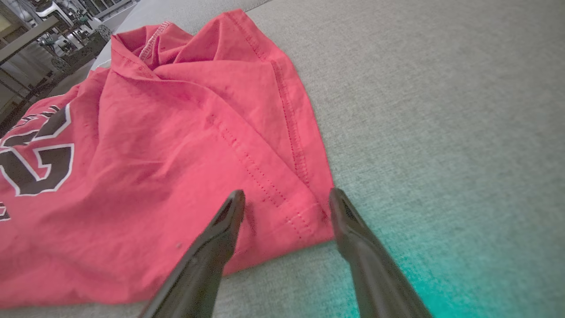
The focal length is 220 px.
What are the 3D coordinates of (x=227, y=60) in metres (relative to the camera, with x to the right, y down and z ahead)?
(-0.041, -0.086, 0.159)

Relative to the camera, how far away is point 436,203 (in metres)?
0.089

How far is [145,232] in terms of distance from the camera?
0.364 feet

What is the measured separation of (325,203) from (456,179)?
0.057 metres

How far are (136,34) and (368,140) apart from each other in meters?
0.239

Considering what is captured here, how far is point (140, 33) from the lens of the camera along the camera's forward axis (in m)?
0.205

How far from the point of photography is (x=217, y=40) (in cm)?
17.3

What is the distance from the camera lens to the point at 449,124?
104 millimetres

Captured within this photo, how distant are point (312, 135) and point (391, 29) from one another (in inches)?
4.38

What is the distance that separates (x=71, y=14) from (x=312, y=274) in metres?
3.302

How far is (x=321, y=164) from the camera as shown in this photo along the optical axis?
0.112 metres

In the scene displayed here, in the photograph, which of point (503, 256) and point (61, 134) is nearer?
point (503, 256)

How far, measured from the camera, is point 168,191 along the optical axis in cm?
12.2

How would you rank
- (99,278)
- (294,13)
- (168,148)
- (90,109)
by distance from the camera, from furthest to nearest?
(294,13)
(90,109)
(168,148)
(99,278)

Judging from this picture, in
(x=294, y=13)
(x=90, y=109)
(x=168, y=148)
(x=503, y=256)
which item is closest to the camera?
(x=503, y=256)

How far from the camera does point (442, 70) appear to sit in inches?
4.80

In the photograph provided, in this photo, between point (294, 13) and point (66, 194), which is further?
point (294, 13)

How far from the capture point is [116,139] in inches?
5.26

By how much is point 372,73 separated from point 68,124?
0.714ft

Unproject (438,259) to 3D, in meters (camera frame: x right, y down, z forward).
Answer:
(0.058, 0.031, 0.080)

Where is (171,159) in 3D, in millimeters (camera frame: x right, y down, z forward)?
(-66, -11, 130)

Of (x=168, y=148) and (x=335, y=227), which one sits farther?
(x=168, y=148)

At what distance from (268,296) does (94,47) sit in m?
3.240
